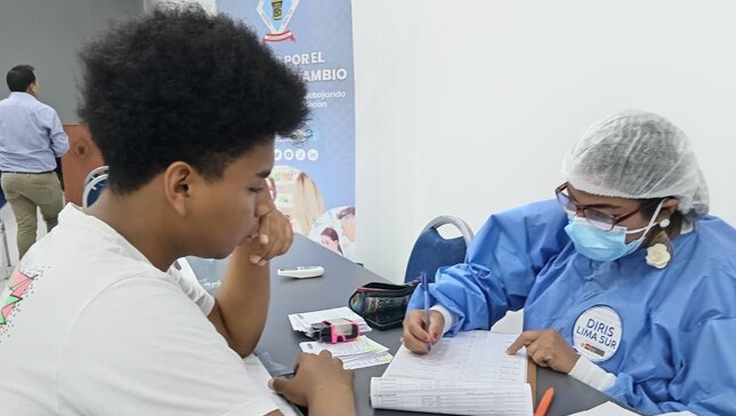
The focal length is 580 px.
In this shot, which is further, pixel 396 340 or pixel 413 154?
pixel 413 154

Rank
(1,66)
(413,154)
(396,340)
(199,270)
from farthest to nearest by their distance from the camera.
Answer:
(1,66)
(413,154)
(199,270)
(396,340)

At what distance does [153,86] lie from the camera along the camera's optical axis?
2.48ft

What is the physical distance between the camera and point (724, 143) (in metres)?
1.59

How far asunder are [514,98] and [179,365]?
6.55ft

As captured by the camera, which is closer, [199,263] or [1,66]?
[199,263]

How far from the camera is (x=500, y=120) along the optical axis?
2.44 metres

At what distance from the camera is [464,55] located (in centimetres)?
263

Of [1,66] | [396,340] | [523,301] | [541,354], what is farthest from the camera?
[1,66]

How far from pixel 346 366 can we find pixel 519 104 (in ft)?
4.96

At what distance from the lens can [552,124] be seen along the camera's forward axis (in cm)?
218

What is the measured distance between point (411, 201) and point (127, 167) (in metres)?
2.45

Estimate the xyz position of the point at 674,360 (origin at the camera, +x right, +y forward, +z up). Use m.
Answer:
(0.61, 1.16, -0.30)

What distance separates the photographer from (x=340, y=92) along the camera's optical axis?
3.17 metres

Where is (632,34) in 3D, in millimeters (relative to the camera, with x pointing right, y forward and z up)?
(825, 1824, 538)

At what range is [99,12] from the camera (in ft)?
30.3

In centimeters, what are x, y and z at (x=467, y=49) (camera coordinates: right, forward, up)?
(44, 261, 71)

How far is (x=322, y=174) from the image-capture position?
3298 mm

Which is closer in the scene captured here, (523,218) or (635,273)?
(635,273)

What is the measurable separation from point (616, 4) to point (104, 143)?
167 cm

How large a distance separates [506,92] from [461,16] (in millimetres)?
475

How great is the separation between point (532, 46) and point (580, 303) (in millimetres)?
1232

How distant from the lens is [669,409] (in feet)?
3.51
